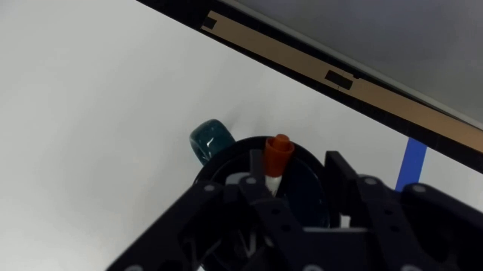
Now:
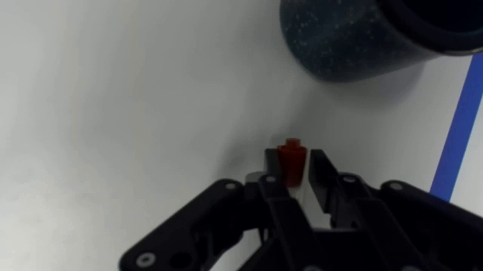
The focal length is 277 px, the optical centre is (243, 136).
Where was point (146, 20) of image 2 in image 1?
[102, 217]
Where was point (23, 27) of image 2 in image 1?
[18, 229]
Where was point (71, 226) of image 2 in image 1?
out of view
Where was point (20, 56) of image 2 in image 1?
[12, 249]
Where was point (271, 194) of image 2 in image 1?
on the gripper
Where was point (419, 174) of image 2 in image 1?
out of view
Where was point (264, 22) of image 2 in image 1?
hidden
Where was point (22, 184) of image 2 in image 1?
out of view
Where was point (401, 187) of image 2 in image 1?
on the gripper
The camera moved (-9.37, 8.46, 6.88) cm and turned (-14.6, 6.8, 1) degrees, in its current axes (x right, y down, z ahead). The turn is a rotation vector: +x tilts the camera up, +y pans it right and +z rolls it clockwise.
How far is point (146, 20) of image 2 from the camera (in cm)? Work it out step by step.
In image 1: (102, 217)
Lens distortion: small
With the camera's turn undone = (102, 217) rotated by (14.6, -6.8, -1) degrees = (66, 150)
Shift in y = 150 - 20 = 130 px
Pixels from centre = 150 - 136 = 14 px
Depth = (focal length * move down - pixels from centre * move ahead) / shift = (277 * 8.46 - 14 * 6.88) / 130 = (2343.42 - 96.32) / 130 = 2247.1 / 130 = 17.3 cm
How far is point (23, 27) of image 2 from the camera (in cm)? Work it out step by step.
In image 1: (18, 229)
Lens distortion: small
With the camera's turn undone = (18, 229) rotated by (14.6, -6.8, -1) degrees = (-26, 165)
Shift in y = 165 - 27 = 138 px
Pixels from centre = 165 - 136 = 29 px
Depth = (focal length * move down - pixels from centre * move ahead) / shift = (277 * 8.46 - 29 * 6.88) / 138 = (2343.42 - 199.52) / 138 = 2143.9 / 138 = 15.5 cm
